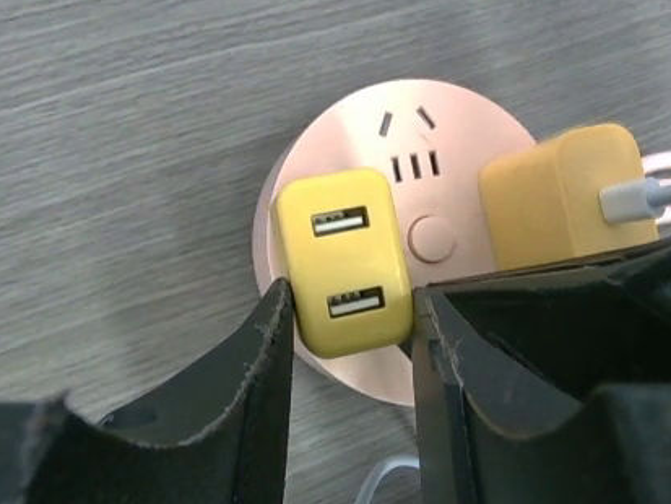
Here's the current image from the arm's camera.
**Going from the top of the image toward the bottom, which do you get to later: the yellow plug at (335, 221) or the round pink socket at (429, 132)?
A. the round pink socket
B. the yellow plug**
B

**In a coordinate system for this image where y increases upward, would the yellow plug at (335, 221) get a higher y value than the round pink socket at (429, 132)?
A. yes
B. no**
B

